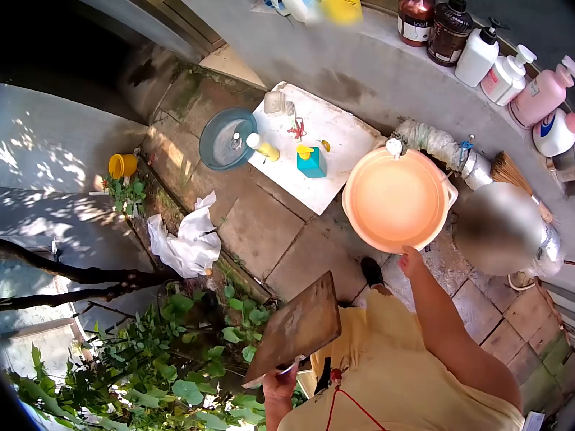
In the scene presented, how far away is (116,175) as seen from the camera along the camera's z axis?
69.19 inches

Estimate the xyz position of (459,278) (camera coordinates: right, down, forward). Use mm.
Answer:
(1048, 385, 1007)

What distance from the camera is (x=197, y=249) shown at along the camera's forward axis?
4.649ft

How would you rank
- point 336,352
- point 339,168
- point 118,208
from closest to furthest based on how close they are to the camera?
point 336,352, point 339,168, point 118,208

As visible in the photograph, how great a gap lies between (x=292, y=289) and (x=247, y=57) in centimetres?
147.2

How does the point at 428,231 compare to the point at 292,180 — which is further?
the point at 292,180

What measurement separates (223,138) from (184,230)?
2.739 ft

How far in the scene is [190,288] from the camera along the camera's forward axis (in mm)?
1651

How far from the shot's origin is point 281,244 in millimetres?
1402

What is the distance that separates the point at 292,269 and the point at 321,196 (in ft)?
2.067

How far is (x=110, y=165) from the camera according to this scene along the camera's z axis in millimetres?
1716

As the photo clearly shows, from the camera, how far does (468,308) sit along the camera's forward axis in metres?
0.948

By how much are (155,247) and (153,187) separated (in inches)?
22.21

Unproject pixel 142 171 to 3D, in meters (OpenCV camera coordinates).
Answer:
(-1.546, -0.470, 1.944)

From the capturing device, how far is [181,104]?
1.802m

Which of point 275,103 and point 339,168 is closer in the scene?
point 339,168

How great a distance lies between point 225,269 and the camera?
57.24 inches

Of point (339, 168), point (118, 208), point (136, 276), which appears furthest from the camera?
point (118, 208)

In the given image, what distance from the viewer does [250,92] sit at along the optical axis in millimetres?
1505

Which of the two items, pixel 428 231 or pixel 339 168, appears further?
pixel 339 168

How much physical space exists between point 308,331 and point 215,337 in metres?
1.278

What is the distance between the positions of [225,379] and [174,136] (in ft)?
7.157

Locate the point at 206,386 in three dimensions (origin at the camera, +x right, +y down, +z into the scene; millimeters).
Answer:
(-412, 807, 764)
